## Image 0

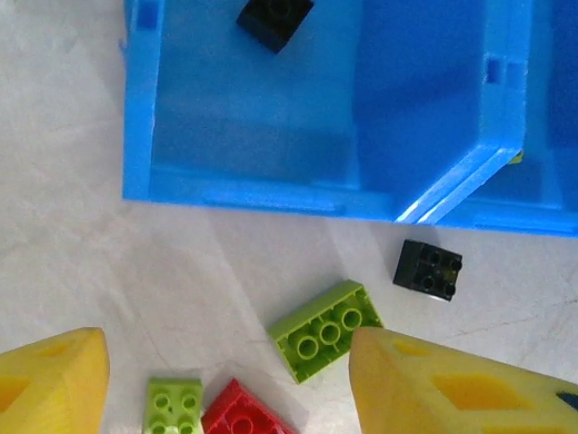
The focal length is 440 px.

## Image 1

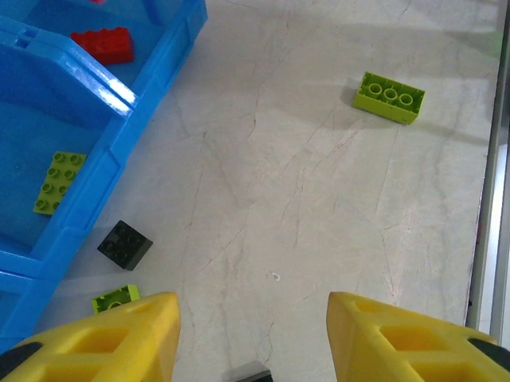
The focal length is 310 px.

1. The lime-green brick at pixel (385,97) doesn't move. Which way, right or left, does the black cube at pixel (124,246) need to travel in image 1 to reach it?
Right.
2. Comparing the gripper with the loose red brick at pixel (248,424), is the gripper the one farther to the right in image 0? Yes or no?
No.
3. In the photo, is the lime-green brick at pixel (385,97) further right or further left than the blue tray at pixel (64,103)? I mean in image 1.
Right.
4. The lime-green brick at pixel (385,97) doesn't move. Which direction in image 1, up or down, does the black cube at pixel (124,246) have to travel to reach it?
Up.
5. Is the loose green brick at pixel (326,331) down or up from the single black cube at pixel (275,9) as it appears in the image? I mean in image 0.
Down.
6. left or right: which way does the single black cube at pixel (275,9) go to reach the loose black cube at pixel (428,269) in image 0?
Right.
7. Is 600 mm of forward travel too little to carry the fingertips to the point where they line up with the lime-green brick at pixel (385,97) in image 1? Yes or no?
No.
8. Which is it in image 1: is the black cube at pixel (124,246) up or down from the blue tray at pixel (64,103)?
Down.
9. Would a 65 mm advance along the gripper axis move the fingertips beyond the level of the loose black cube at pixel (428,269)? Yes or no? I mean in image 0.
No.
